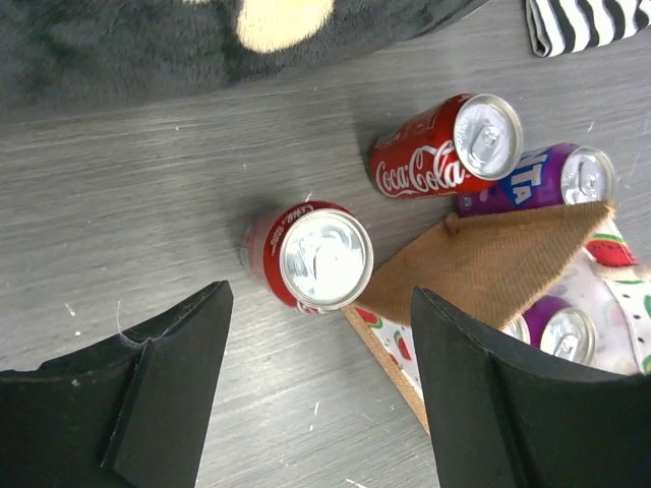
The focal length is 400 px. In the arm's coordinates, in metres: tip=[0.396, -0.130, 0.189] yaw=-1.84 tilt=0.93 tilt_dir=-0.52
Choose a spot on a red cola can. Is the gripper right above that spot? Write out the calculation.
Red cola can: at (308, 249)
Where the gripper would land: (281, 277)
Error right in the image ≈ 0.015 m
Error up in the image ≈ 0.014 m
Image right, in the arm's axes = (cos(yaw), sin(yaw)) = (cos(-1.84), sin(-1.84)) = (-0.266, -0.964)
Image up, in the arm's axes = (-sin(yaw), cos(yaw)) = (0.964, -0.266)
Move = error right · image right + error up · image up = 0.015 · (-0.266, -0.964) + 0.014 · (0.964, -0.266) = (0.010, -0.018) m
New position = tip + move = (0.396, -0.130) + (0.010, -0.018) = (0.406, -0.148) m
Distance to move = √(0.010² + (-0.018)²) = 0.021 m
Lined up (within 0.02 m)? 0.021 ≥ 0.02, so no
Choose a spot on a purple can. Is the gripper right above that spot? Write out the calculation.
Purple can: at (561, 329)
Where the gripper would land: (281, 277)
Error right in the image ≈ 0.201 m
Error up in the image ≈ -0.040 m
Image right, in the arm's axes = (cos(yaw), sin(yaw)) = (cos(-1.84), sin(-1.84)) = (-0.266, -0.964)
Image up, in the arm's axes = (-sin(yaw), cos(yaw)) = (0.964, -0.266)
Move = error right · image right + error up · image up = 0.201 · (-0.266, -0.964) + (-0.040) · (0.964, -0.266) = (-0.092, -0.183) m
New position = tip + move = (0.396, -0.130) + (-0.092, -0.183) = (0.304, -0.313) m
Distance to move = √((-0.092)² + (-0.183)²) = 0.205 m
Lined up (within 0.02 m)? 0.205 ≥ 0.02, so no
